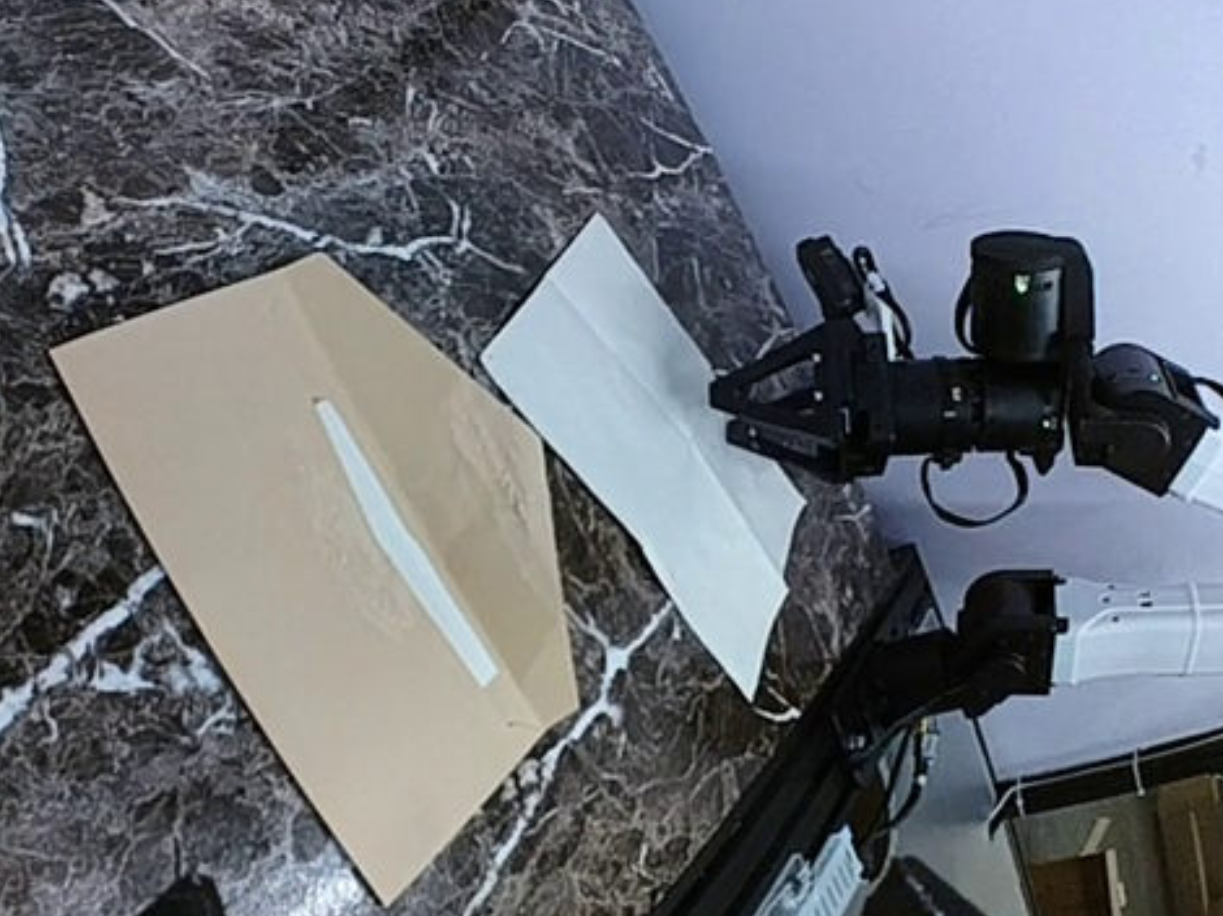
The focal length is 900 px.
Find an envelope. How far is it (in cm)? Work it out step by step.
Pixel: (336, 498)
Opposite edges: (226, 289), (509, 775)
Size in pixels = √((509 - 226)² + (775 - 289)²) = 562 px
Real size ≈ 21.8 cm
Depth = focal length × real size / size in pixels = 900 × 21.8 / 562 = 34.9 cm
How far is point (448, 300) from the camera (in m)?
0.417
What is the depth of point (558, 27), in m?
0.617
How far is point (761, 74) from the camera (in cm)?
78.2
